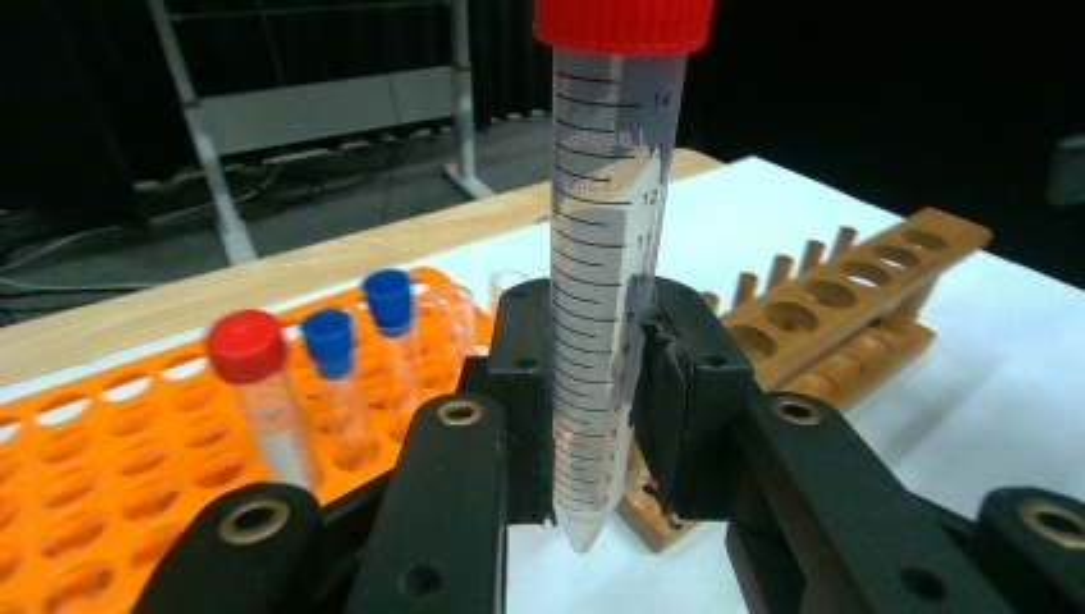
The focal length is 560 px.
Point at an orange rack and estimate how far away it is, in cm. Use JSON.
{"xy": [126, 443], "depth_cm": 21.3}
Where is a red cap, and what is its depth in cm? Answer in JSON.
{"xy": [605, 26], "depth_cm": 6.2}
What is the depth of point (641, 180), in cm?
6.9
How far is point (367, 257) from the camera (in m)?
0.45
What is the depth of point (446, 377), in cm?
24.9
